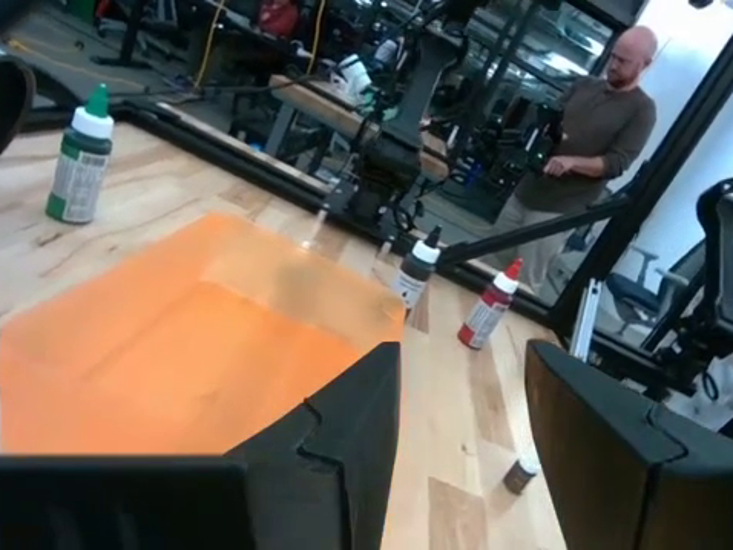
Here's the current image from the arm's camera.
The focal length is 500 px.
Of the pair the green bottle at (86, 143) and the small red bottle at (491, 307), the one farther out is the small red bottle.
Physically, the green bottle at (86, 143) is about 12.5 centimetres in length.
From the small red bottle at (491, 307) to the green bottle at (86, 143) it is 44.0 centimetres.
